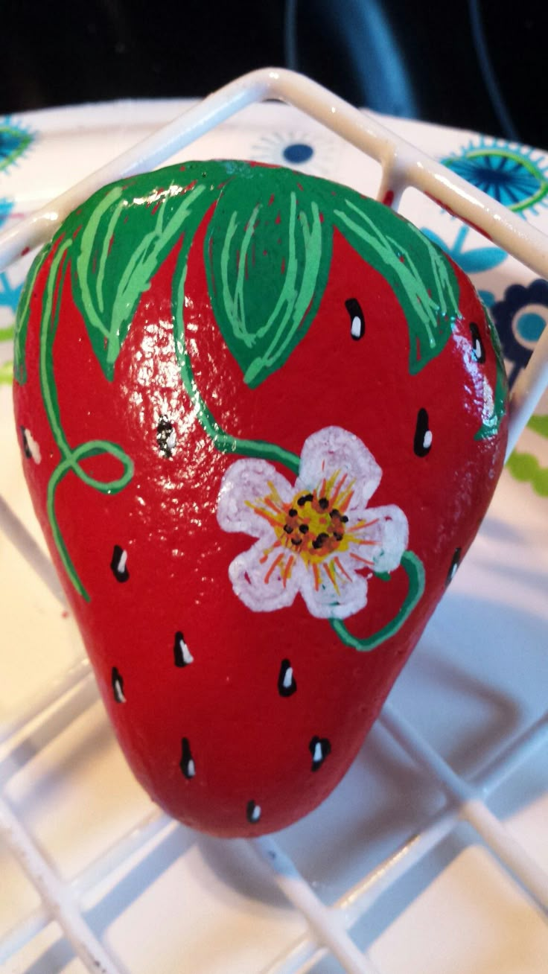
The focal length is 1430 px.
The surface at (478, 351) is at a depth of 0.202 m.
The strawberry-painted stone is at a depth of 0.187 m.
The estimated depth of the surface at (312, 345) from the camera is 0.190 m.
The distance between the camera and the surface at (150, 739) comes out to 0.198 m.
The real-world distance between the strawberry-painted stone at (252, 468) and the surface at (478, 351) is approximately 0.038 m.
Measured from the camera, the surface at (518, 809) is 0.237 m away.
